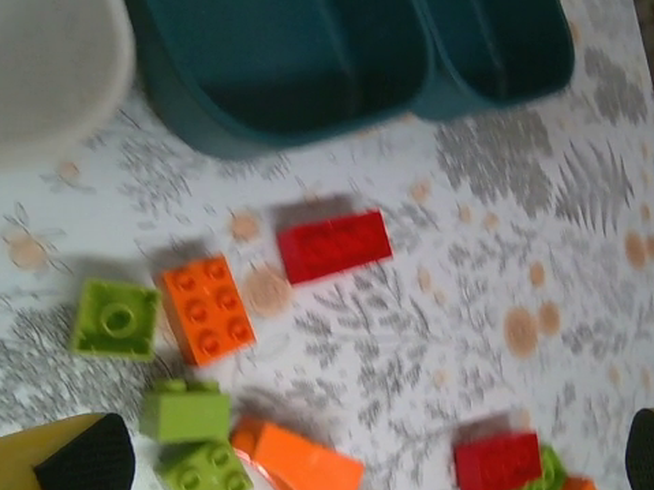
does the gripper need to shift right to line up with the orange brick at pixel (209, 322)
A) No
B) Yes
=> A
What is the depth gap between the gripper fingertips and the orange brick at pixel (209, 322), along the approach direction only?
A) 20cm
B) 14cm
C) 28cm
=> B
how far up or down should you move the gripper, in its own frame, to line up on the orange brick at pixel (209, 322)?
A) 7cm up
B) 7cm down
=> B
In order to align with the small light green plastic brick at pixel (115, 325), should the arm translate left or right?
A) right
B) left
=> B
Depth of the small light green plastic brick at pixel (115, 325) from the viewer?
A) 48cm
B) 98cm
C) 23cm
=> C
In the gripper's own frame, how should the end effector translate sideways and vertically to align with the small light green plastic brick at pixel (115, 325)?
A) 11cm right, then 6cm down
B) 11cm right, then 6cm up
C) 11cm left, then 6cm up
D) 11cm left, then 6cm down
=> D
